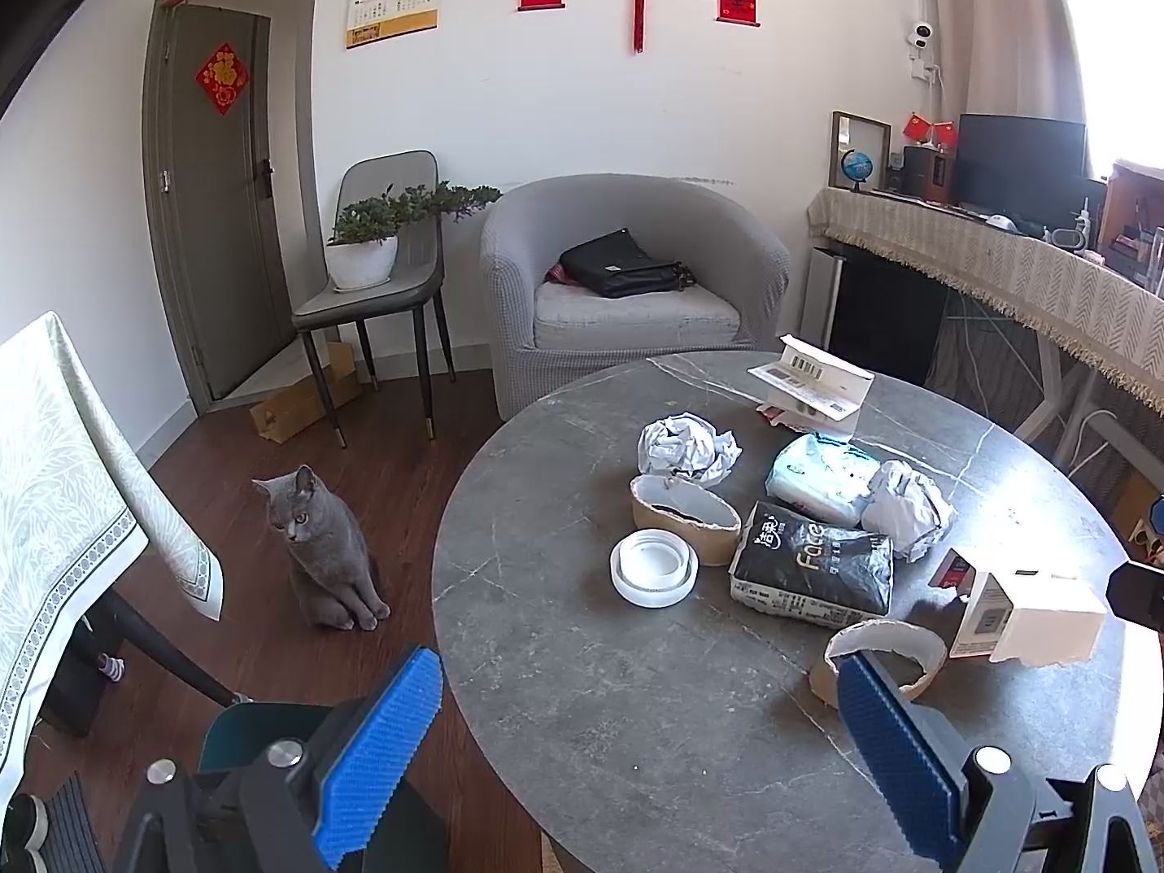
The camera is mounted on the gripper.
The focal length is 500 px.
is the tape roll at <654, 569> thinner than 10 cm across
Yes.

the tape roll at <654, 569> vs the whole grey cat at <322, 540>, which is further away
The whole grey cat.

